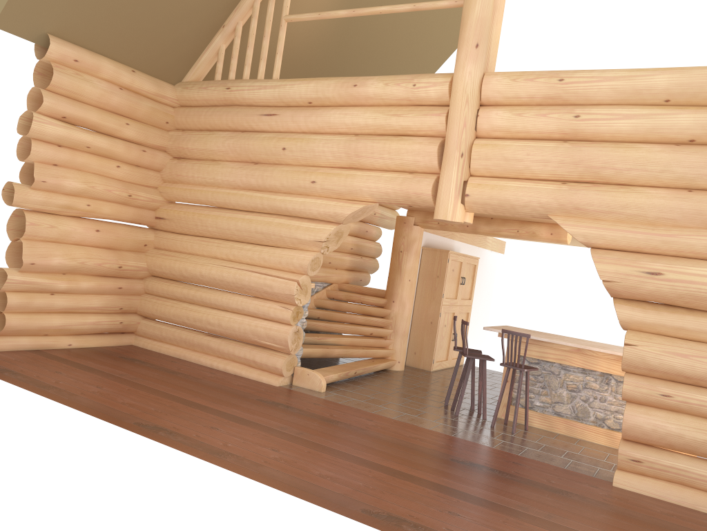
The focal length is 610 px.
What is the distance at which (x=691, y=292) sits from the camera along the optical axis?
6213 millimetres

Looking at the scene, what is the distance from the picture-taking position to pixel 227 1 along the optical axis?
31.6 feet

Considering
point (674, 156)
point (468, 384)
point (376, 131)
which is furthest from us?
point (468, 384)

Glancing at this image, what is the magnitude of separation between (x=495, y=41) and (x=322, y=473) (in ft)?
18.8

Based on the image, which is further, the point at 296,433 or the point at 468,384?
the point at 468,384

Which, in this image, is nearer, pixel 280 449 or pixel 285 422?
pixel 280 449

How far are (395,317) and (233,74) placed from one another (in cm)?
517

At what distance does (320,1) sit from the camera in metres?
10.8

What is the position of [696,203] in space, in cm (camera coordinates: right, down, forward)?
(351, -63, 628)

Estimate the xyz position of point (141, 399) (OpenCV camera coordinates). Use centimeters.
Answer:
(-244, 154, 704)

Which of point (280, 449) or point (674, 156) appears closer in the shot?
point (280, 449)

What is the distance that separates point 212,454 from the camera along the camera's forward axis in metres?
5.58

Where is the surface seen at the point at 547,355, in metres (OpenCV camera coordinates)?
(2.71, 1.25, 8.54)

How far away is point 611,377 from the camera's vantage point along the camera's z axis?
8165 mm

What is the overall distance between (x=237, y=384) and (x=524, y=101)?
5265 millimetres

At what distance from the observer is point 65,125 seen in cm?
864

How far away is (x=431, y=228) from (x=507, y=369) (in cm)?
390

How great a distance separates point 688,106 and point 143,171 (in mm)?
7801

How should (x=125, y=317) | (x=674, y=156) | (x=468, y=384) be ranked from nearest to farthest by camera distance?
(x=674, y=156) → (x=125, y=317) → (x=468, y=384)

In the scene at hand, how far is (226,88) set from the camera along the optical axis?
31.8ft

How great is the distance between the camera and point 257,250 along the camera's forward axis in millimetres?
9268

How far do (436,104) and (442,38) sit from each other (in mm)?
6519

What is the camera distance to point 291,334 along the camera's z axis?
28.6ft
